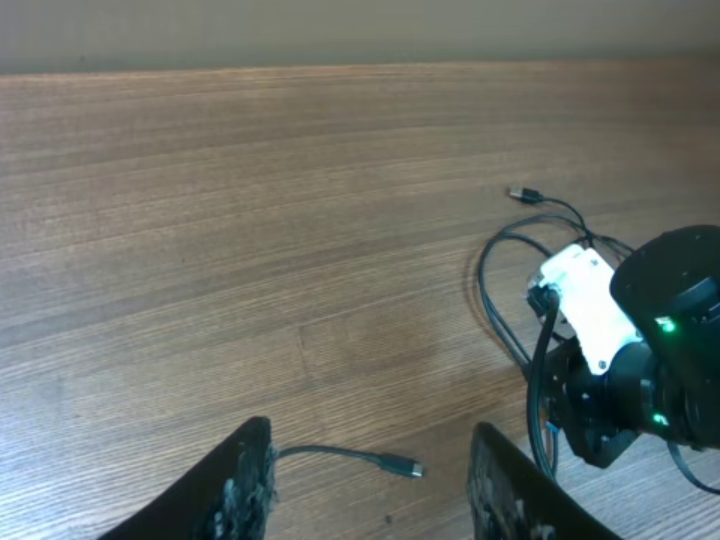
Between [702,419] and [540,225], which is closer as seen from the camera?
[702,419]

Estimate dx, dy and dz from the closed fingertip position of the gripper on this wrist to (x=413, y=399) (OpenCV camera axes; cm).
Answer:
(3.9, 6.8, 28.4)

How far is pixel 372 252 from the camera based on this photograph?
1.416ft

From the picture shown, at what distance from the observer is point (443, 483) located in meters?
0.356

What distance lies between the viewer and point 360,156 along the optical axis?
18.80 inches

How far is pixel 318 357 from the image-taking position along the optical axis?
37.8 cm

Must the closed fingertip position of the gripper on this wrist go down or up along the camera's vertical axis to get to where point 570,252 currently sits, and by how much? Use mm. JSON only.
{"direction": "up", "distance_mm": 45}

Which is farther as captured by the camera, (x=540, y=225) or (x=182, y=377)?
(x=540, y=225)

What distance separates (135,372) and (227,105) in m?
0.262

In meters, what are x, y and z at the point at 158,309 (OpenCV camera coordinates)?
(-0.150, 0.030, 0.367)

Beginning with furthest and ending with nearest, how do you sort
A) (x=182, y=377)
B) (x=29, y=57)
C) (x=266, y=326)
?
(x=29, y=57), (x=266, y=326), (x=182, y=377)

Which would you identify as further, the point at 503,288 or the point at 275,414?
the point at 503,288

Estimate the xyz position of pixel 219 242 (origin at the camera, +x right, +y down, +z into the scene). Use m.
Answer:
(-0.115, -0.023, 0.403)

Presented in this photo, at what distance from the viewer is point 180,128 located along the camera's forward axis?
1.459 feet

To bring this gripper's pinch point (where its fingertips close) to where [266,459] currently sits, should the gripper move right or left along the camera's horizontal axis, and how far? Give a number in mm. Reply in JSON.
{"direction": "left", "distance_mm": 20}

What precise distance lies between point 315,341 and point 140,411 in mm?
131

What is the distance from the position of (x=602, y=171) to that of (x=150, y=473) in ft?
1.761

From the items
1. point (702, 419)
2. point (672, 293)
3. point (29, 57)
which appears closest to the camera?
point (672, 293)

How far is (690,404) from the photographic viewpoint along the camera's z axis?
0.781 ft

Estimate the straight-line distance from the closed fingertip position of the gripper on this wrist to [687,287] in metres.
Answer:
0.177

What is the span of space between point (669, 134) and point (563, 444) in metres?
0.458

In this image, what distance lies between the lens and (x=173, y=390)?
0.344 metres

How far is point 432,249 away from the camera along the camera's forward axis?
448mm

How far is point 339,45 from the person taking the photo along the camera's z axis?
0.525 m

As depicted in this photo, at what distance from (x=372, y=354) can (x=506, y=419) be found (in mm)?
121

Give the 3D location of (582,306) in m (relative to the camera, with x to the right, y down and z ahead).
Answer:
(0.141, 0.023, 0.302)

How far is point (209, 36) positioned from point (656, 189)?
520mm
